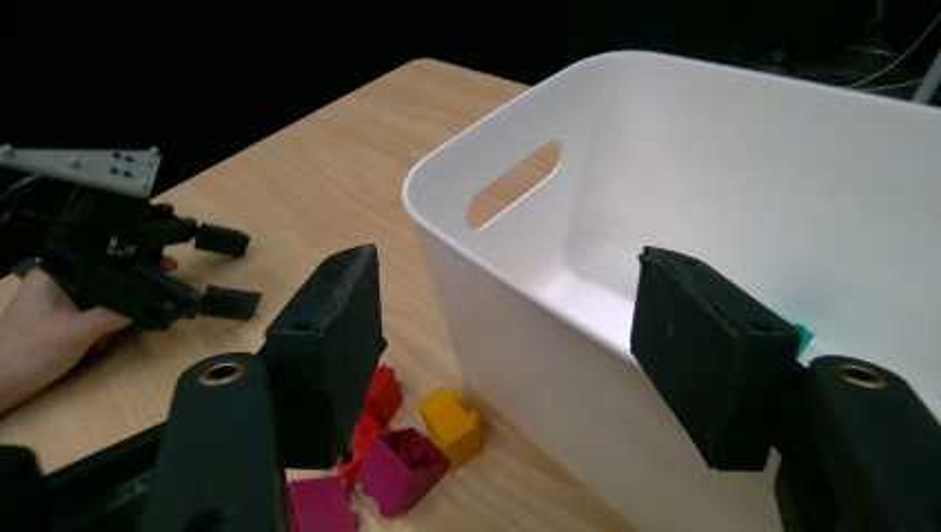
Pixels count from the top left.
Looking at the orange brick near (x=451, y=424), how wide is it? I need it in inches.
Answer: 1.0 in
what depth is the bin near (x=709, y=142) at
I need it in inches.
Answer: 10.8 in
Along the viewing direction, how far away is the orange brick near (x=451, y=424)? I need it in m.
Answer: 0.255 m
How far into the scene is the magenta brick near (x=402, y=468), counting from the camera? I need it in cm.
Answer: 24.2 cm
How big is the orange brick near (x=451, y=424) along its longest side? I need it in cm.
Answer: 4.2 cm
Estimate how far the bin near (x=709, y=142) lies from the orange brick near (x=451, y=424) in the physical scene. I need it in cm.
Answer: 21.3 cm
